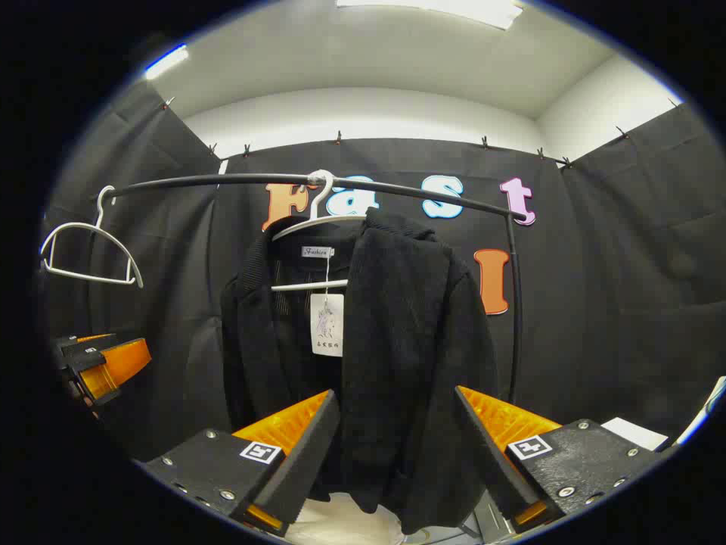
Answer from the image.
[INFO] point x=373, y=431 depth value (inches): 9.1
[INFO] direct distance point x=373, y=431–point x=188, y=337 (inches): 39.7
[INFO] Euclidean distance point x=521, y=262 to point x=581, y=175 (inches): 31.6
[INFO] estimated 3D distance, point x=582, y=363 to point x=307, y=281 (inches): 53.1
